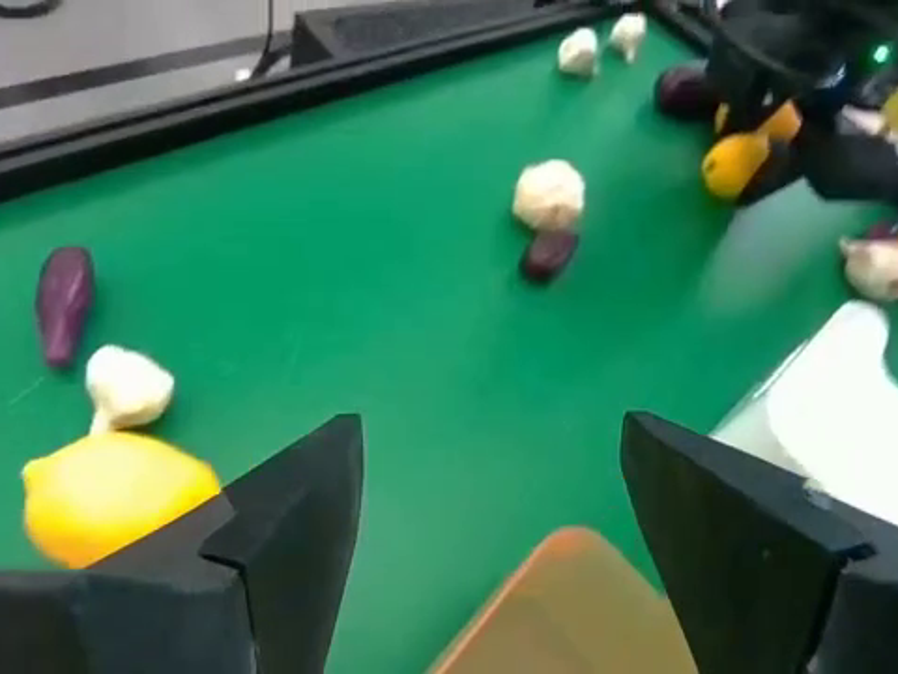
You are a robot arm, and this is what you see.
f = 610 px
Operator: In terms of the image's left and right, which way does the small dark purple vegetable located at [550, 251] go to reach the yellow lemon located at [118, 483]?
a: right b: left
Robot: b
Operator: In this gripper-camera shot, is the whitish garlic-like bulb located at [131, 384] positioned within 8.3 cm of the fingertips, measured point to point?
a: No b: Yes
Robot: a
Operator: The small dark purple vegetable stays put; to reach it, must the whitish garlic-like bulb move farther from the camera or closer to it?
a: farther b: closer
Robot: a
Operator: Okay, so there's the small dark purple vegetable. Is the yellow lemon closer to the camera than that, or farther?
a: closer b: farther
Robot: a
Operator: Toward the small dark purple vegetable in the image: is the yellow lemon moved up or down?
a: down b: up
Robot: b
